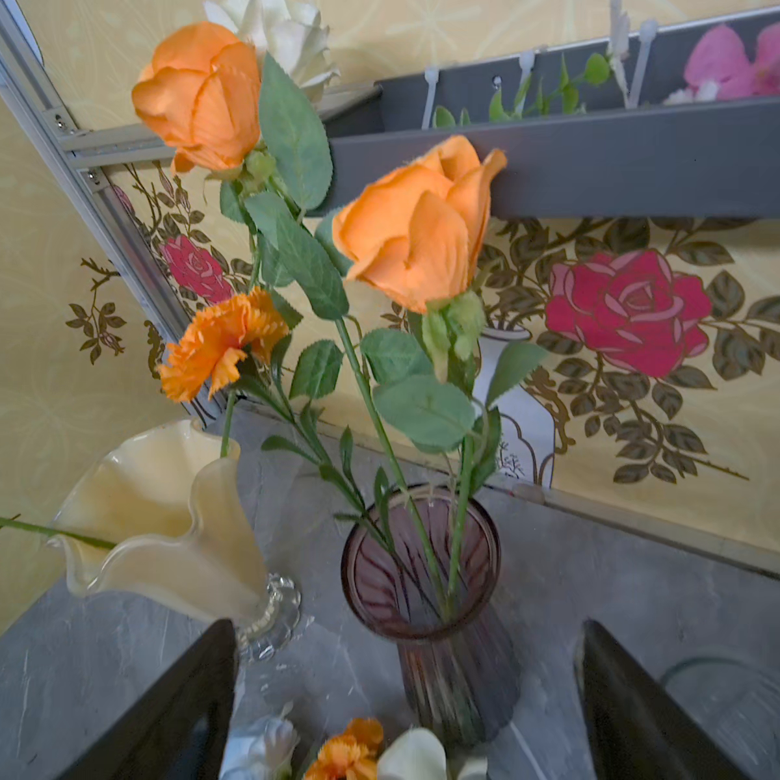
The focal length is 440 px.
From the jaws, how far left or right is the orange marigold located at (239, 323)? Use m. A rough figure will do.
left by 0.08
How far do the arm's fingertips sit from the orange rose located at (408, 234)? Use m. A rough figure will do.
0.13
How far forward, along the gripper's axis, is the orange marigold located at (239, 323) from the tips of the jaws? Use m. A rough figure will do.
0.15
